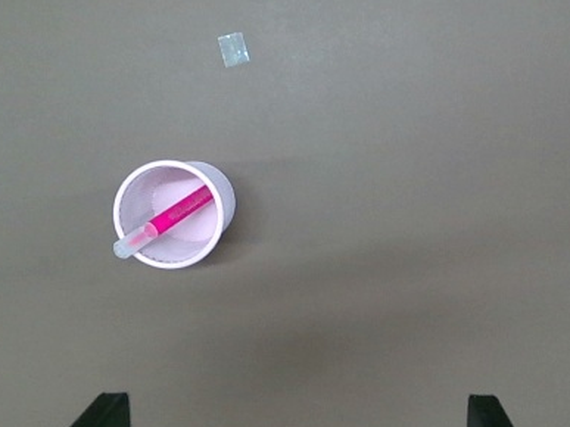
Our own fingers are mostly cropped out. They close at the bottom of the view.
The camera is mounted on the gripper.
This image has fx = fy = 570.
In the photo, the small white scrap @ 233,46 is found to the left of the gripper.
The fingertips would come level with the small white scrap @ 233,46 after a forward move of 39.7 cm.
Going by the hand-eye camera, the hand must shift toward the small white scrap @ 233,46 up.
